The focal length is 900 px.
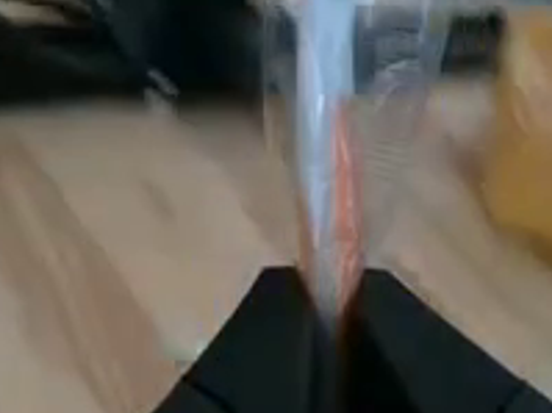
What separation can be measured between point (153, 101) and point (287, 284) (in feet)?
1.67

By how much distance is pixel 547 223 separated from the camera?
571 millimetres

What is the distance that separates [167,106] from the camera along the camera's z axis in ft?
1.96

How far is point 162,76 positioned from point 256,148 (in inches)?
3.15

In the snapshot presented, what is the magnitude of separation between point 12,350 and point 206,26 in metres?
0.26

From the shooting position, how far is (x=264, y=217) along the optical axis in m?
0.54

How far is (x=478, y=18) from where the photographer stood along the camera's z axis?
31.22 inches

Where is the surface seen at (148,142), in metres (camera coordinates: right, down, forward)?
(-0.080, -0.040, 0.559)

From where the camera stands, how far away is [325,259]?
0.10 meters

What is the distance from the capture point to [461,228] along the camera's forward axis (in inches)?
23.04

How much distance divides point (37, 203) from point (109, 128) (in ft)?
0.29

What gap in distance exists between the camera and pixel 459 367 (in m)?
0.08

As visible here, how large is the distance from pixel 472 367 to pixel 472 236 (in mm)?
515

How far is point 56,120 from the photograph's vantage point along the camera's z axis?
1.802ft

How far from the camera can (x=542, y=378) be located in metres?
0.50

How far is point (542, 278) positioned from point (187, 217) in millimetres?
226

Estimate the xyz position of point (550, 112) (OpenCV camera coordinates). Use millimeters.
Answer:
(169, -59, 562)

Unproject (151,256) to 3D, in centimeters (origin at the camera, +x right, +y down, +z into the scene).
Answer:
(-6.7, 2.6, 48.2)
